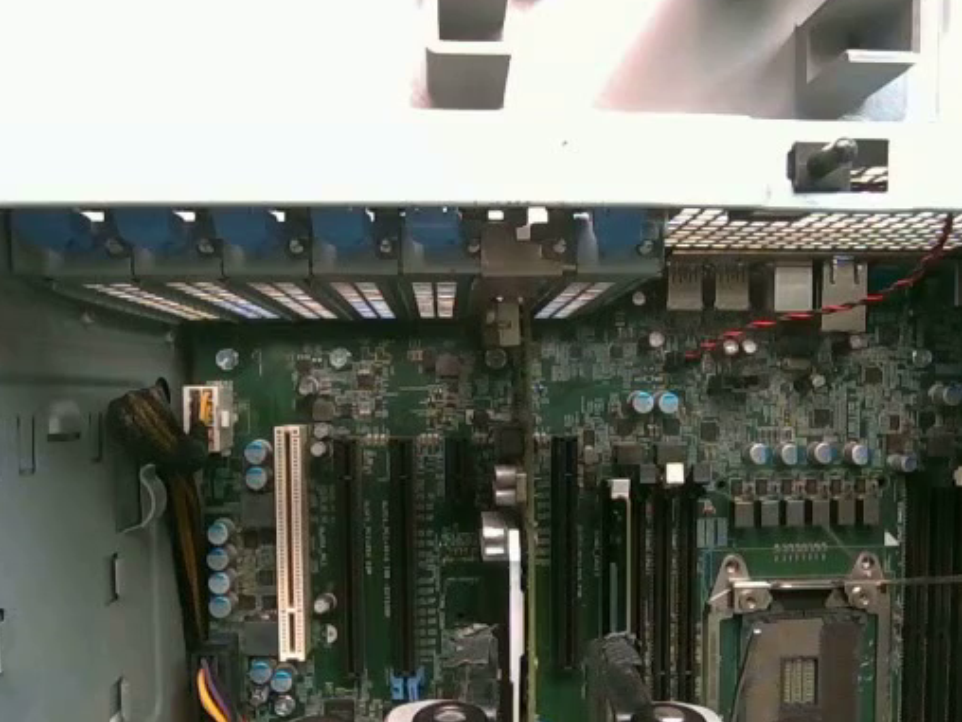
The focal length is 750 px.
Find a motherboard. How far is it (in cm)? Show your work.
Pixel: (695, 472)
Opposite edges: (210, 617), (907, 526)
Size in pixels = sqrt((907 - 210)^2 + (617 - 526)^2) = 703 px
Physical size: about 27.5 cm
Distance = focal length * physical size / size in pixels = 750 * 27.5 / 703 = 29.3 cm
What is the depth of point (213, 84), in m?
0.285
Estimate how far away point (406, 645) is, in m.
0.285
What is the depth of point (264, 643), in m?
0.278
